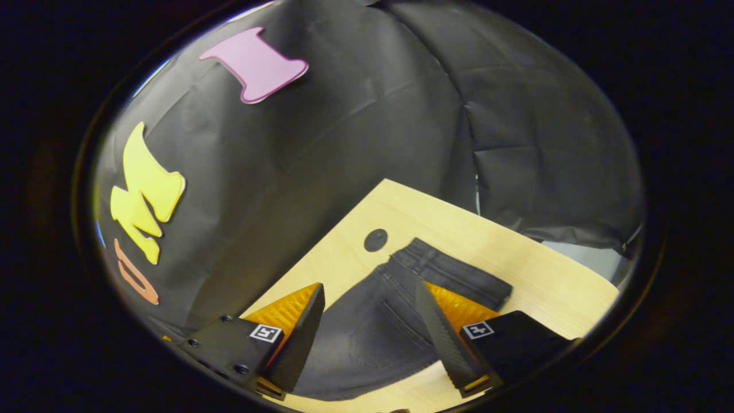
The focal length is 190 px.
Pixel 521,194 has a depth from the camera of 61.9 cm.
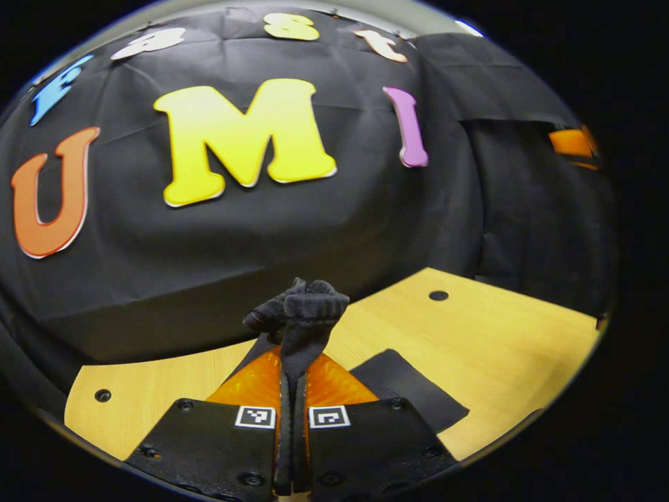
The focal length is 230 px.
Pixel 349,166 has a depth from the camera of 50.5 cm.
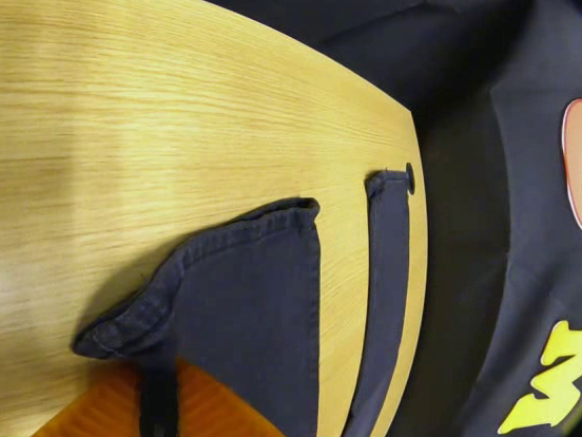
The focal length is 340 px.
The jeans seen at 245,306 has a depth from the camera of 19.7 cm.
